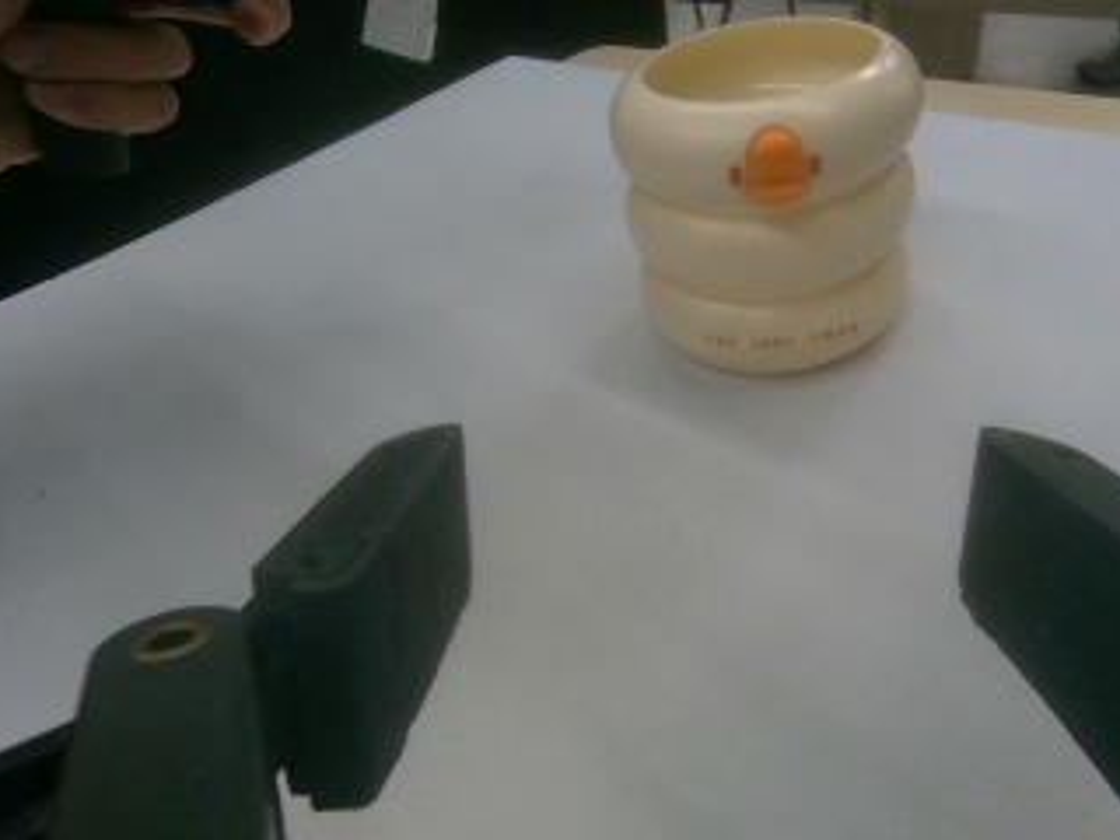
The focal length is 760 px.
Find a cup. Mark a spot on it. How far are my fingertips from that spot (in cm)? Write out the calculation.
Where the fingertips would meet: pixel (706, 464), depth ≈ 11.2 cm
Cup: pixel (768, 110), depth ≈ 21.9 cm
Forward = object depth − fingertip depth = 21.9 − 11.2 = 10.7 cm
Right of the fingertips ≈ 2.6 cm
Down from the fingertips ≈ -9.6 cm
Distance = √(forward² + right² + down²) = √(10.7² + 2.6² + (-9.6)²) = 14.6 cm
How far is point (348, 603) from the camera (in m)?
0.065
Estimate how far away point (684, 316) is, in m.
0.278
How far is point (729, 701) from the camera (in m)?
0.196
